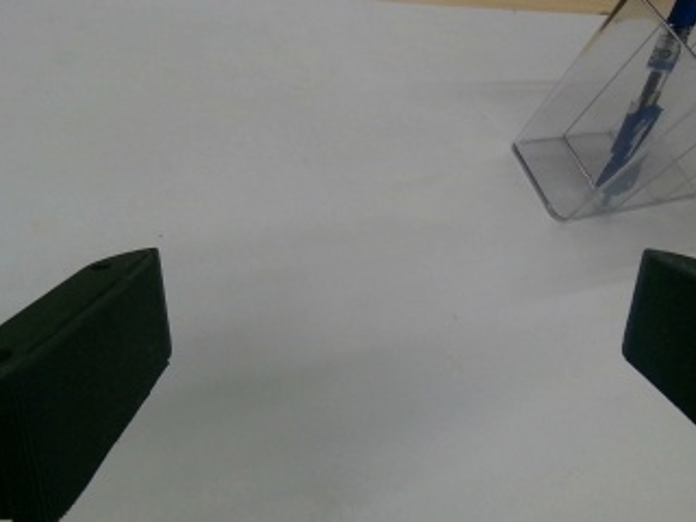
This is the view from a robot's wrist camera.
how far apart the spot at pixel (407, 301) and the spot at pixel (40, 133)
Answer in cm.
17.8 centimetres or so.

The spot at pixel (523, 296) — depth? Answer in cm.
22.8 centimetres, roughly.

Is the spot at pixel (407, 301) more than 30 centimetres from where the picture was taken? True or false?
false

